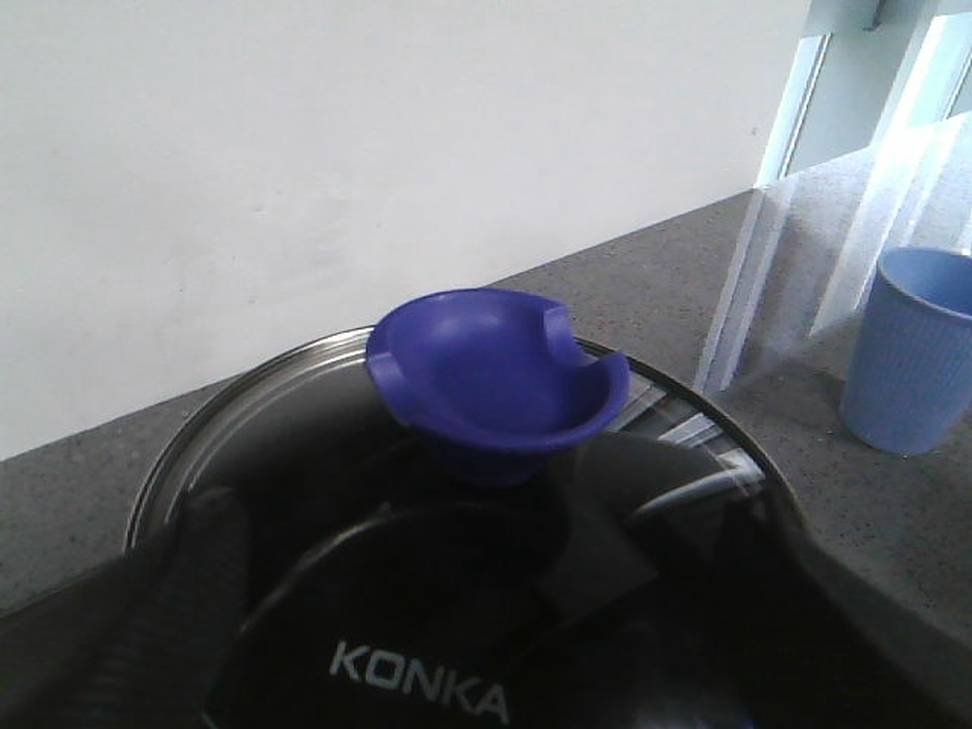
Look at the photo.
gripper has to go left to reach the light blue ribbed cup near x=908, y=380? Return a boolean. False
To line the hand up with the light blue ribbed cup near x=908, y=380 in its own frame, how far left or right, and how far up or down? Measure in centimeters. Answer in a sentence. It's 23.1 centimeters to the right and 9.4 centimeters down in the gripper's frame.
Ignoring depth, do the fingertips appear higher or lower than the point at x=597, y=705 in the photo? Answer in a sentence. In the photo, the fingertips appear higher than the point at x=597, y=705.
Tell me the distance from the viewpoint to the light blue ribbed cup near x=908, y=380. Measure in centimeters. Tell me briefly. 40.6 centimeters.
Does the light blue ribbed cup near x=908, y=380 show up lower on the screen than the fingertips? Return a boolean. False.
